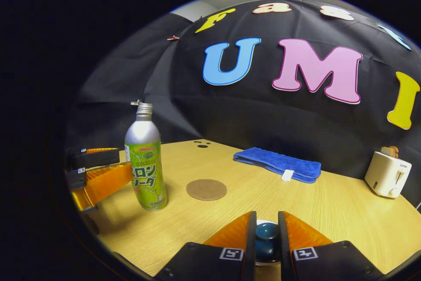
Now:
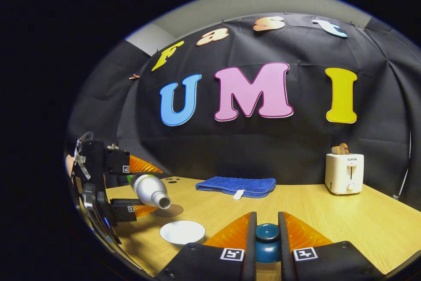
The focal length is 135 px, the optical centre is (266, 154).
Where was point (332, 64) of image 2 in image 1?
[401, 69]
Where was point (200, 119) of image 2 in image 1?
[252, 82]
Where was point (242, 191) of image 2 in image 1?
[291, 172]
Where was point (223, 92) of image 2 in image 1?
[288, 60]
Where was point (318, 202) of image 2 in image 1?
[363, 199]
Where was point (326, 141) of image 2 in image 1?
[378, 139]
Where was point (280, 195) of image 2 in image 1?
[327, 184]
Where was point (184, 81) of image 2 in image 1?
[238, 43]
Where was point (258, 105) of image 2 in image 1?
[326, 83]
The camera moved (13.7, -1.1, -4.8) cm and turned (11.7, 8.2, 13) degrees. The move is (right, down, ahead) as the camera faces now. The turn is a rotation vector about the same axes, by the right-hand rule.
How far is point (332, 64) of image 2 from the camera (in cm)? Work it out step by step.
In image 1: (401, 69)
Lens distortion: too large to triangulate
Depth: about 45.0 cm
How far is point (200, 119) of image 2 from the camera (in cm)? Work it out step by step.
In image 1: (252, 82)
Lens distortion: too large to triangulate
Depth: about 61.9 cm
